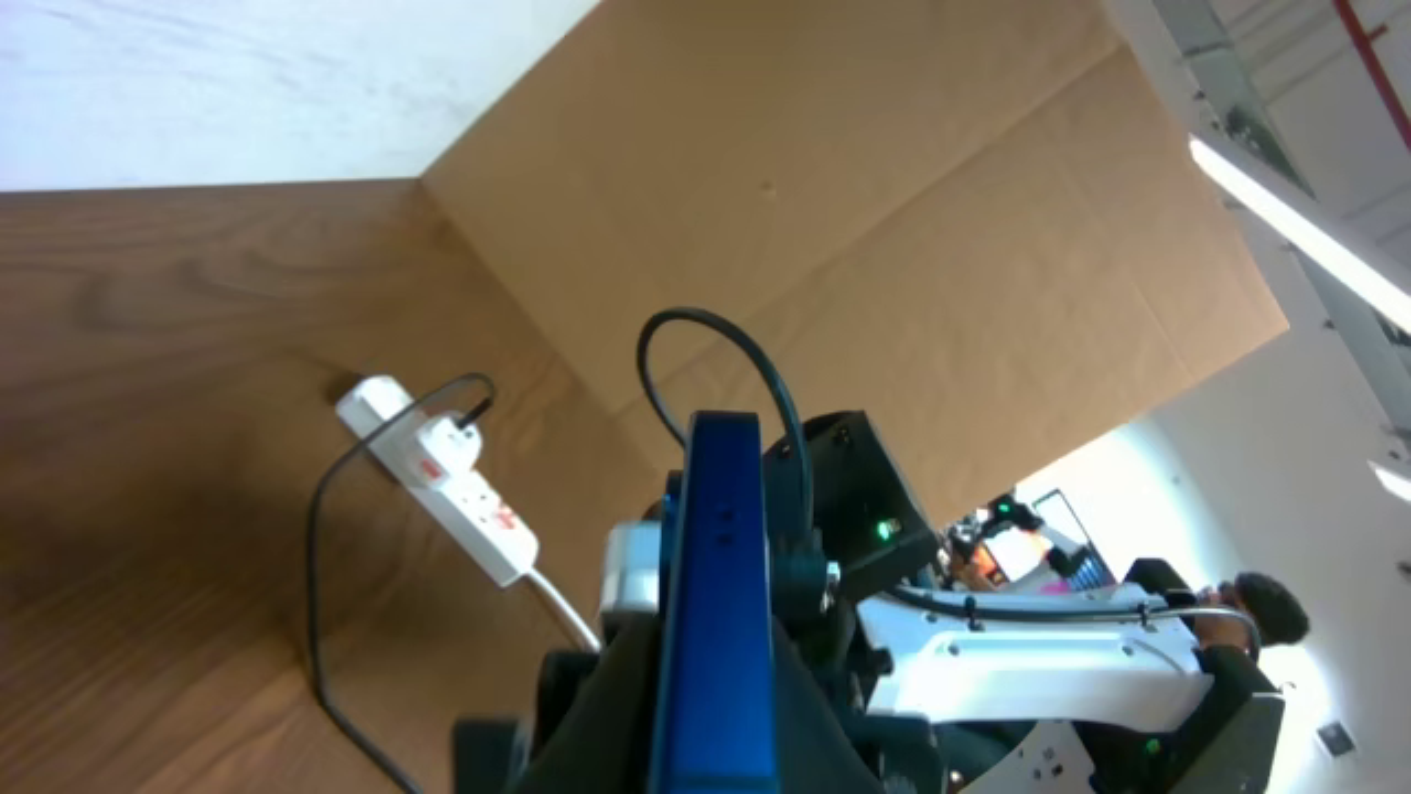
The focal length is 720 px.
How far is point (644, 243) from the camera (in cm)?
93.4
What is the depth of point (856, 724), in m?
0.210
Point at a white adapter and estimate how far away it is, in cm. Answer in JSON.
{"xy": [428, 451], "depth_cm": 55.7}
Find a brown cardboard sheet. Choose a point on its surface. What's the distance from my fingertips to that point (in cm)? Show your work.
Where the fingertips would meet: at (702, 651), depth ≈ 9.5 cm
Brown cardboard sheet: at (889, 177), depth ≈ 86.6 cm
Forward = object depth - fingertip depth = 86.6 - 9.5 = 77.1 cm
Right of the fingertips ≈ 21.8 cm
Down from the fingertips ≈ -30.0 cm
Straight-line distance = sqrt(forward^2 + right^2 + down^2) = sqrt(77.1^2 + 21.8^2 + (-30.0)^2) = 85.6 cm
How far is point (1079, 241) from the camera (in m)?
0.864
